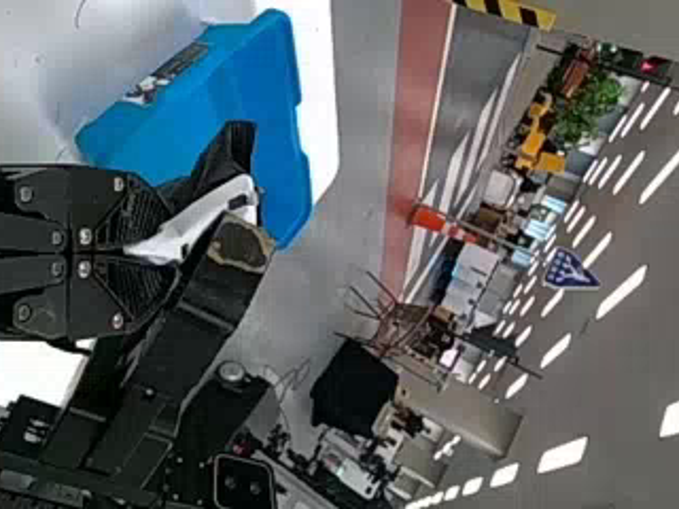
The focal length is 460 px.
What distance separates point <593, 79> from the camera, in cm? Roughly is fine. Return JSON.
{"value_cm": 919}
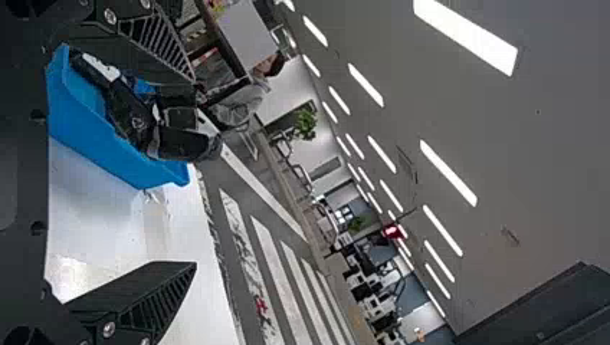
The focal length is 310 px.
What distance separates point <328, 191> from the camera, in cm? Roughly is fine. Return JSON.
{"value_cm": 921}
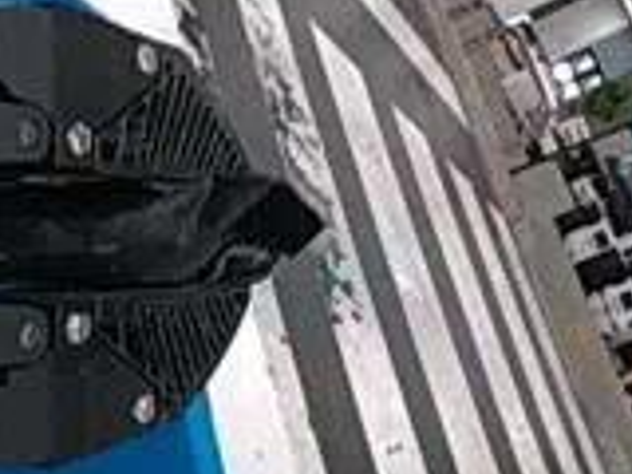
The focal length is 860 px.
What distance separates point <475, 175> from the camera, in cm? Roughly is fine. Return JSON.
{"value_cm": 625}
